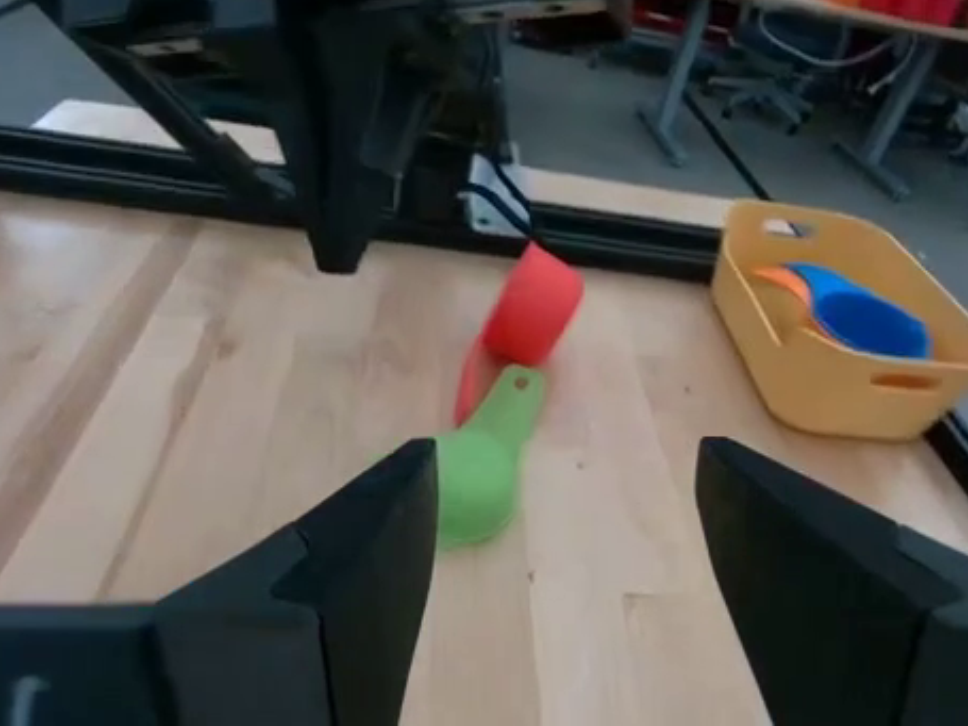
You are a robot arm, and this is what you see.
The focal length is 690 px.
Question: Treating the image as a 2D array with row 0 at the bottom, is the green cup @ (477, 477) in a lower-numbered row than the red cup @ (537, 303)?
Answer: Yes.

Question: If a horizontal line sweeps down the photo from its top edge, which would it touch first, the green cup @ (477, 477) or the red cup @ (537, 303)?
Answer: The red cup.

